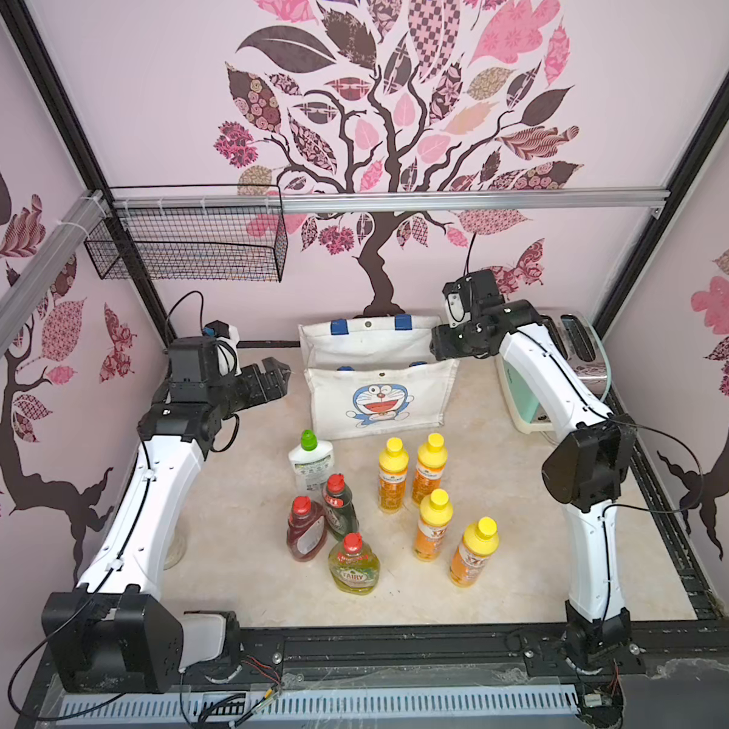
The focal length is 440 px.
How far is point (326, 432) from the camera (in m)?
1.043
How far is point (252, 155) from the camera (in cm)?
88.8
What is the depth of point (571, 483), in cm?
57.5
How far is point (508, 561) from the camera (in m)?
0.859
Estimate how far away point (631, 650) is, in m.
0.749
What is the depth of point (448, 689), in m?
0.728
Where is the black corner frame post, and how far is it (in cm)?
(16, 15), 68.4 cm
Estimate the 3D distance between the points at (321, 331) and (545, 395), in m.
0.505
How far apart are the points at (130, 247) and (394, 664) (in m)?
1.013
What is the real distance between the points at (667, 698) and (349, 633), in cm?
53.3
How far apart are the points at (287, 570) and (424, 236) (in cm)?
79.5
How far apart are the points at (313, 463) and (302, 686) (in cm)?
37.0
